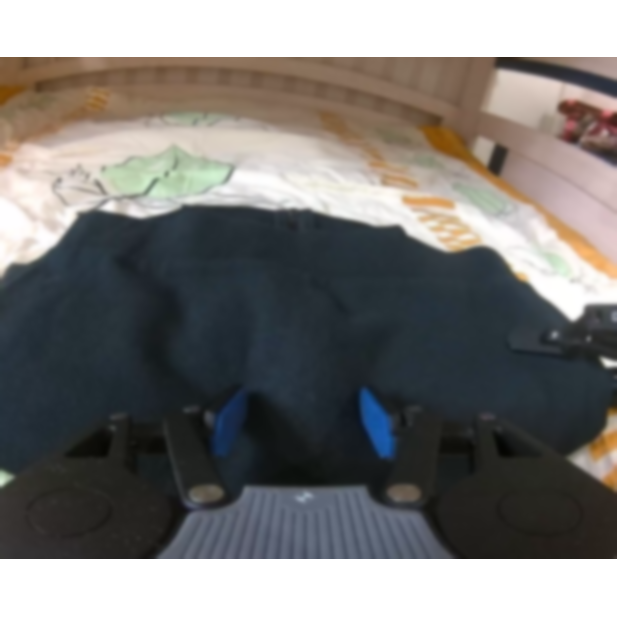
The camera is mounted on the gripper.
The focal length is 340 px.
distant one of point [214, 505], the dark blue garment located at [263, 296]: the dark blue garment located at [263, 296]
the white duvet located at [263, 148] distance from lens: 60.2 cm
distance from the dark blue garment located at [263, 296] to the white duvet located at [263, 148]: 52.4 cm
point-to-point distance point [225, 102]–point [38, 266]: 99.5 cm
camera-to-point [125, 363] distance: 13.7 cm
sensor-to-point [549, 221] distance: 62.7 cm
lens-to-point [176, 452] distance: 7.3 cm
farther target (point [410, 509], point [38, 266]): point [38, 266]
